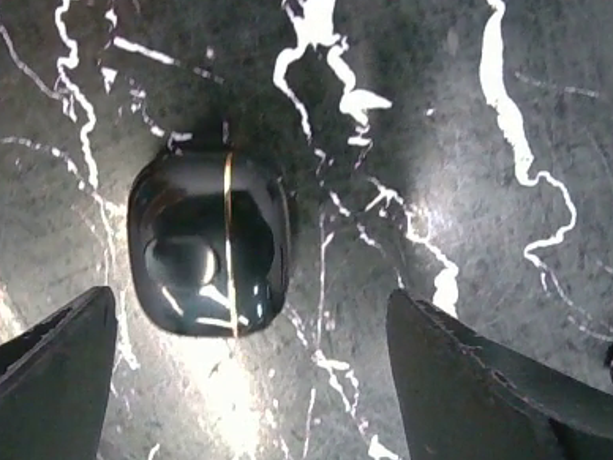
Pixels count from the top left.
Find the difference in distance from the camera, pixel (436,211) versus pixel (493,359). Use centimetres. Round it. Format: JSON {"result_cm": 8}
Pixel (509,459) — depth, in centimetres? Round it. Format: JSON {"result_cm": 8}
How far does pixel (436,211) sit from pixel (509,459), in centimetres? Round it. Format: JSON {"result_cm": 11}
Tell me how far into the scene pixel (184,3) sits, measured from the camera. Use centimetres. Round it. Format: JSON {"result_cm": 16}
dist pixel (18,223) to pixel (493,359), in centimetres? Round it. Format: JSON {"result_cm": 15}
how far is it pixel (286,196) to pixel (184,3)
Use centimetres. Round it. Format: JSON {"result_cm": 6}
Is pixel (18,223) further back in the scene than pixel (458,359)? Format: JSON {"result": true}
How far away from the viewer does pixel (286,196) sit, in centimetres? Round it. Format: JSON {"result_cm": 18}
